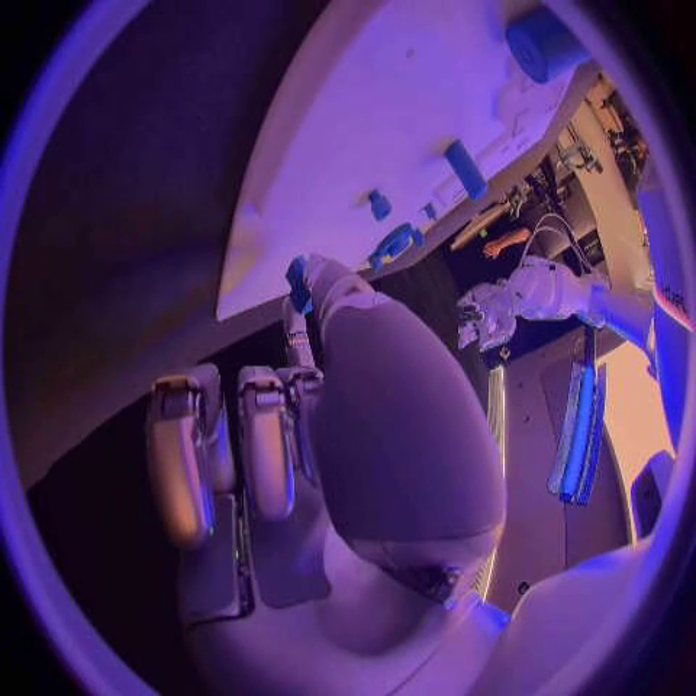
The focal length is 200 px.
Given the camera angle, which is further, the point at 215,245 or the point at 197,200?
the point at 215,245

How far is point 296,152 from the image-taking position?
0.062 metres

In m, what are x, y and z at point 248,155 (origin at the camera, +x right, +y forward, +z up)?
(-0.043, 0.067, 0.070)

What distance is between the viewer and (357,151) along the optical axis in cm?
7.7

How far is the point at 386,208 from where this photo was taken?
4.49 inches

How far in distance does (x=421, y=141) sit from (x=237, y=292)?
16.1 centimetres

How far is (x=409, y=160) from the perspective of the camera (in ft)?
0.333

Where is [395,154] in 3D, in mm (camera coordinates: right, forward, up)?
(30, 90, 89)

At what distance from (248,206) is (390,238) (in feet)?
0.689

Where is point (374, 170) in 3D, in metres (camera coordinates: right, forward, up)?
(0.019, 0.097, 0.083)

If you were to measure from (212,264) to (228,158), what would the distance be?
0.064 metres

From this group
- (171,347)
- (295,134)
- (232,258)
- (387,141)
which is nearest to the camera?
(295,134)

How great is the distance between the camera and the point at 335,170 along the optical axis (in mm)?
82

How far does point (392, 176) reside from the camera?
110mm

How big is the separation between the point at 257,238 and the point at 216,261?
0.033 m

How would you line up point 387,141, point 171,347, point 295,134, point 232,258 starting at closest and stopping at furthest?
point 295,134
point 387,141
point 232,258
point 171,347

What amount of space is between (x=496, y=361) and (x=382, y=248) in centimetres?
293.7

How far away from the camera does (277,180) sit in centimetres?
7.0

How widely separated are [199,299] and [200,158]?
0.319 ft

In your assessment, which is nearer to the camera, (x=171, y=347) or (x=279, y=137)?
(x=279, y=137)

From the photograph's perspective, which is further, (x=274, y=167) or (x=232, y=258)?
(x=232, y=258)

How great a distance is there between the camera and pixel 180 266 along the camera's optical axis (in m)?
0.089

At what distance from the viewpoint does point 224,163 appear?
0.061 m
